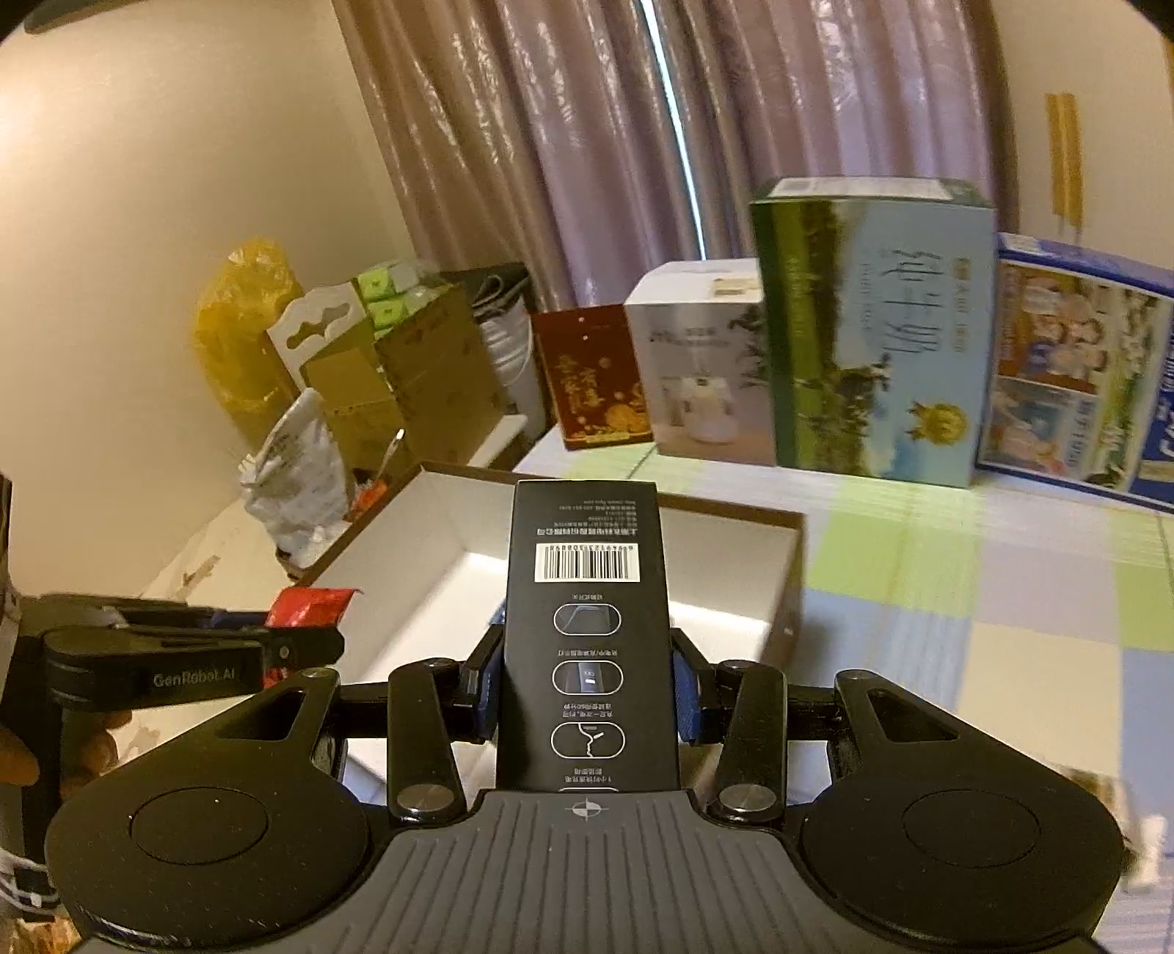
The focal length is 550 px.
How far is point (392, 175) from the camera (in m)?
1.557
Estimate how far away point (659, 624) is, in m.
0.122
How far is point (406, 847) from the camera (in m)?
0.048
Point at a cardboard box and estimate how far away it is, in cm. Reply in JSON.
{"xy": [878, 273], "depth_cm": 36.2}
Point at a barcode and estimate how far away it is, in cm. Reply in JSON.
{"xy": [556, 561], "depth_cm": 13.3}
